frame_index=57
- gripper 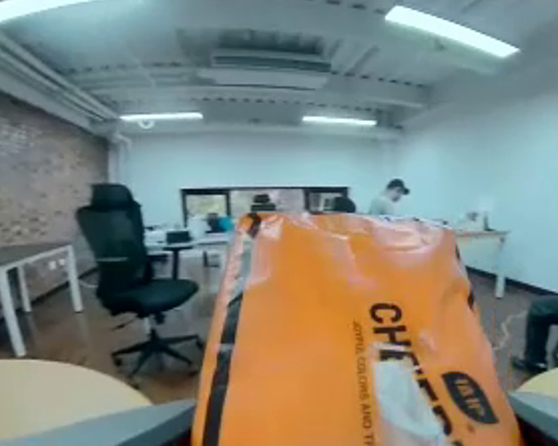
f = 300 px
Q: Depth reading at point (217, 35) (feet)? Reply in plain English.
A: Estimated at 10.4 feet.
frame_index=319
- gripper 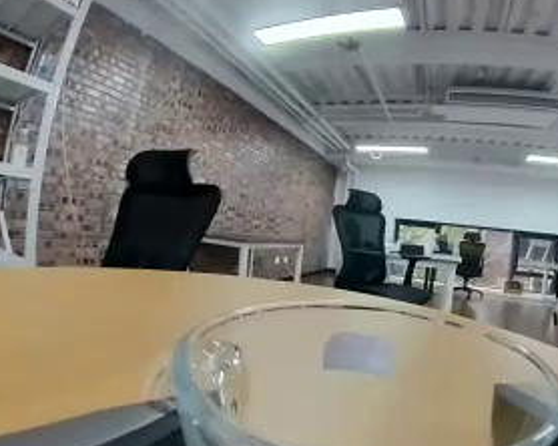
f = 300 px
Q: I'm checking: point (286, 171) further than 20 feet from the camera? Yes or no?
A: no
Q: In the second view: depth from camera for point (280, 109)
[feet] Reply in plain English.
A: About 13.6 feet from the camera.
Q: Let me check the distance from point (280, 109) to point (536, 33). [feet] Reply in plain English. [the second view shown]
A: 10.4 feet
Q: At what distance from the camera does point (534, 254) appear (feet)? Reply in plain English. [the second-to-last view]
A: It's roughly 8.2 feet from the lens.
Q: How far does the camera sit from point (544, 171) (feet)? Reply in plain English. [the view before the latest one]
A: 7.6 feet, roughly.
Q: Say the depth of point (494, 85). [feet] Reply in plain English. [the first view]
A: Depth: 9.5 feet.
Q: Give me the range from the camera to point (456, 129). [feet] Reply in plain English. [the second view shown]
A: Looks like 13.3 feet.
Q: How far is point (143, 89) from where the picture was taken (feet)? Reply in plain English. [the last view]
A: 8.6 feet from the camera.
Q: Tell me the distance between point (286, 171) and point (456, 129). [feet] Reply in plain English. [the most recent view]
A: approx 9.0 feet
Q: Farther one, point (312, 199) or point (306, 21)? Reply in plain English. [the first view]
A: The more distant is point (312, 199).
